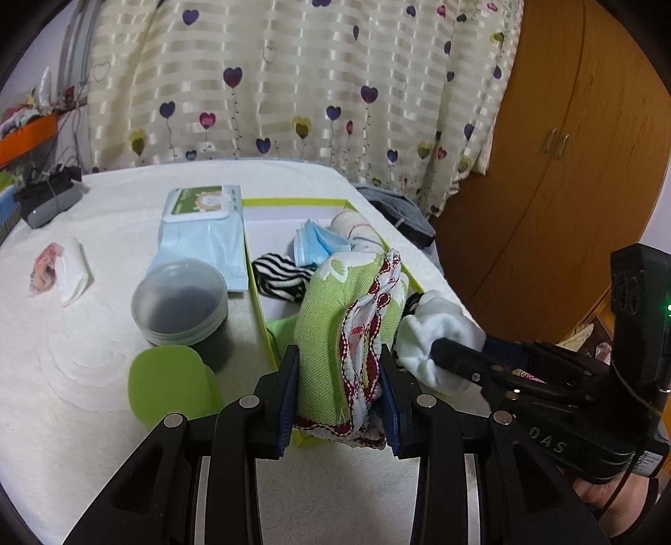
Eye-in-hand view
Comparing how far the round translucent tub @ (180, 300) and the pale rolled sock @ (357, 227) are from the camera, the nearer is the round translucent tub.
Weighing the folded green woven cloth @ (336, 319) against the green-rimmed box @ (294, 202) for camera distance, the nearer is the folded green woven cloth.
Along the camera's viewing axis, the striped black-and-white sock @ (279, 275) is 219 mm out.
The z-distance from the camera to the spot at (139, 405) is 91 mm.
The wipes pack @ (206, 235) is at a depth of 193 mm.
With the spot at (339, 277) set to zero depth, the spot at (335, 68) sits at 394 mm.
